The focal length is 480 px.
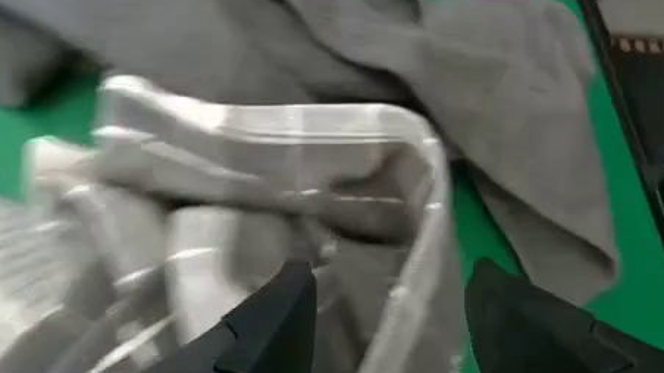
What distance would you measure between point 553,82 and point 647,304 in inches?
6.30

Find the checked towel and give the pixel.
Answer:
(238, 212)

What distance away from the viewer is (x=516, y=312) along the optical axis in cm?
7.8

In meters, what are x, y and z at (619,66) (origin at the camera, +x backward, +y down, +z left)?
(-0.387, -0.099, -0.238)

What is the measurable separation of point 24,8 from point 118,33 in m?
0.053

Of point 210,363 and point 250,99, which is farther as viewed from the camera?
point 250,99

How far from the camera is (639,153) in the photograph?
348 millimetres

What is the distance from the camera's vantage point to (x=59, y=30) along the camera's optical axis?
0.222m

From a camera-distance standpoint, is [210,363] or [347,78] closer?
[210,363]

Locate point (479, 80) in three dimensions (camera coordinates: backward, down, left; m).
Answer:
(-0.272, -0.061, -0.085)

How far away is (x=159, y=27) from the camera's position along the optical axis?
0.720 ft

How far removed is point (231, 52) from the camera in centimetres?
22.3

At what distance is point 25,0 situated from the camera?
23.1 cm

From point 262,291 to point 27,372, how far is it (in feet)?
0.281

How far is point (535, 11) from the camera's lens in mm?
311

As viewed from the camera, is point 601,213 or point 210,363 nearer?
point 210,363

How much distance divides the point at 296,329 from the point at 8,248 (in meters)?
0.109

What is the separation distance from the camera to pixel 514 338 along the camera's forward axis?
0.079 metres
